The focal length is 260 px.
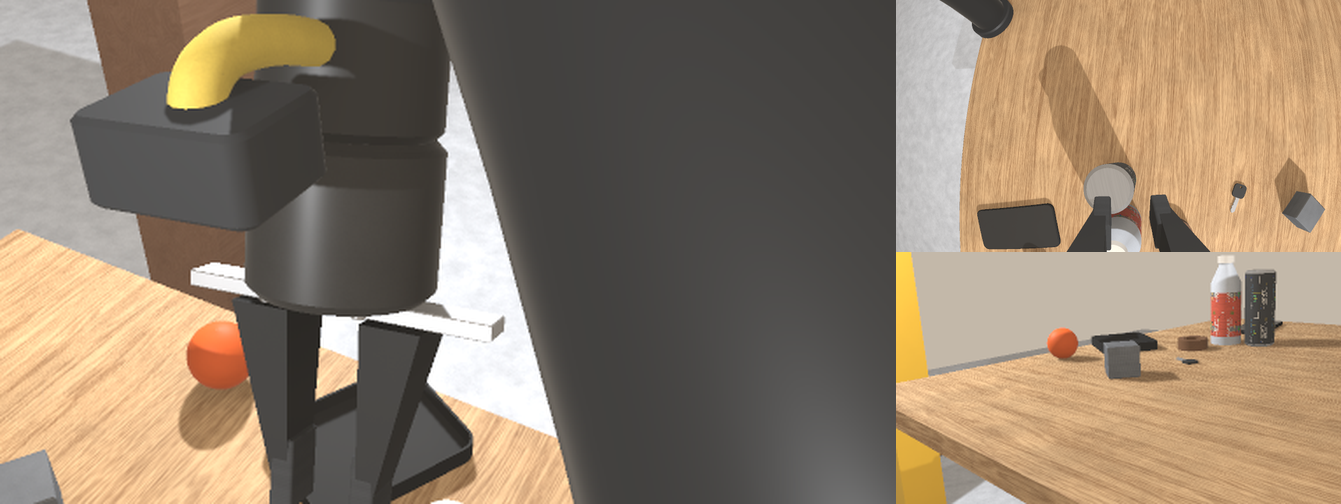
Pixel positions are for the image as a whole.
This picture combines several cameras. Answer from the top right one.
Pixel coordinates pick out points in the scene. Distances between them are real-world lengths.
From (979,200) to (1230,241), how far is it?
0.44 meters

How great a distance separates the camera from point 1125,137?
396 mm

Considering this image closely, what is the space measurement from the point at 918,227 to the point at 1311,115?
2109mm

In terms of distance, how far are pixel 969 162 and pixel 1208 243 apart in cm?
43.7

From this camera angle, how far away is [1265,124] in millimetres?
379

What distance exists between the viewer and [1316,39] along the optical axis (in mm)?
388

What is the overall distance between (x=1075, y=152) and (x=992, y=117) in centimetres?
16.8

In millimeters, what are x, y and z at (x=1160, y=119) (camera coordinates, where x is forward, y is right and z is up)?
(396, 64, 11)

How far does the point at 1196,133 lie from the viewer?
388 mm

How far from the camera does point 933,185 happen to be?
134.0cm

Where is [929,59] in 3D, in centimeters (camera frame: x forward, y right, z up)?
(146.4, -134.8, 48.3)

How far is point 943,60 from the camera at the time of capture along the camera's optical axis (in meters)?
1.45

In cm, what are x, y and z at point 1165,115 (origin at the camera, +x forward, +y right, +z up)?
(39.6, 7.4, 1.7)

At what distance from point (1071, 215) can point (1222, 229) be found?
0.801ft

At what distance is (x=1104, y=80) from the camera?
41.1 centimetres

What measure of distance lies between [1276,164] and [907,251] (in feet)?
7.33

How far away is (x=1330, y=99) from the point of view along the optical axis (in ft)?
1.22

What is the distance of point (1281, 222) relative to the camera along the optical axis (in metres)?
0.35
